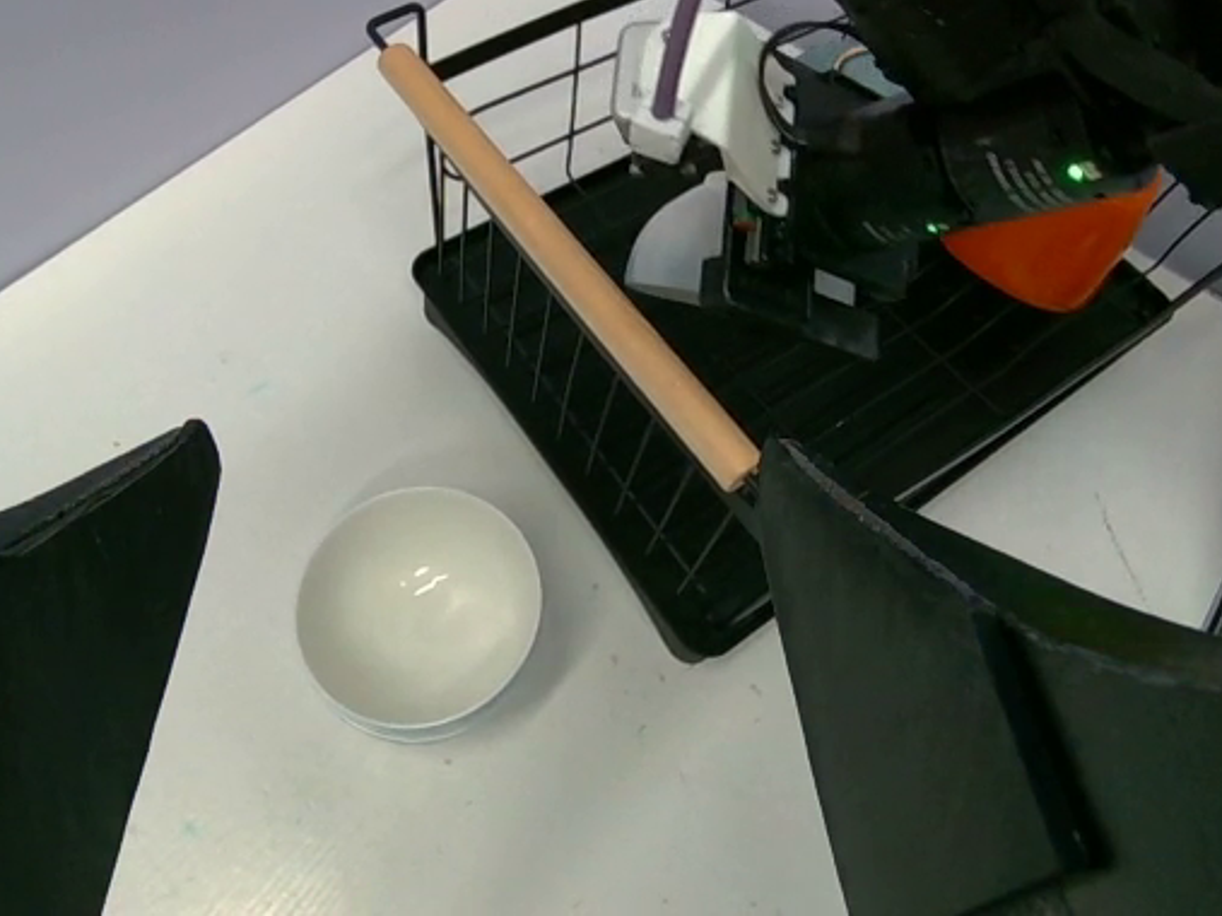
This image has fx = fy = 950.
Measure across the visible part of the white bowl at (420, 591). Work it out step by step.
Real size ≈ 11.5 cm
Opposite edges: (329, 692), (511, 523)
Apparent size = √((511 - 329)² + (692 - 523)²) = 248 px
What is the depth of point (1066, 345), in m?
0.61
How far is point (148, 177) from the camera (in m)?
0.66
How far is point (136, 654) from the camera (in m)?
0.12
